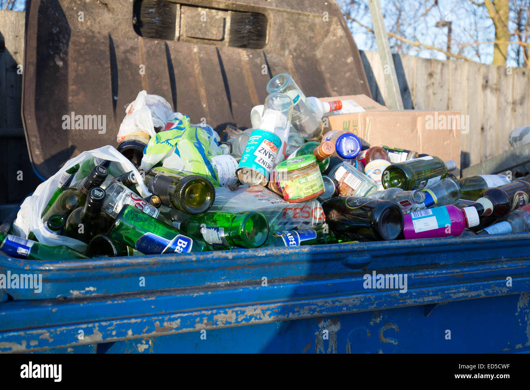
- Let's figure out how wide the dark bottle with label at pixel (150, 234) is.
- Roughly 5.8 cm.
- Can the hand, opened 3.8 cm, get around the glass jar at pixel (300, 178)? True or false?
- false
- What distance is there between the crumpled plastic bag at pixel (48, 189) and the dark bottle with label at pixel (150, 234)?
- Roughly 21.9 cm.
- Report the depth value at the glass jar at pixel (300, 178).
- It's about 101.7 cm away.
